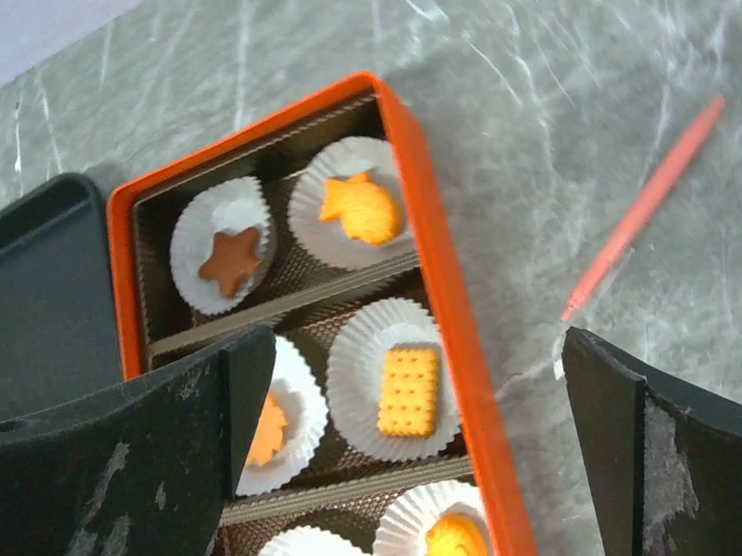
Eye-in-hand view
Query: Suppose I mirror this picture across its vertical axis. Would the brown star then appear on the left or right?
Result: Right.
Query: If the robot grabbed at the view's centre and missed the black tray @ (28, 336), on which side of the black tray @ (28, 336) did that attempt land, left or right?
Result: Right.
Query: After a horizontal flip (left swapped with right), which half of the image would the part of the orange box @ (485, 439) be in, left or right?
Result: Left.
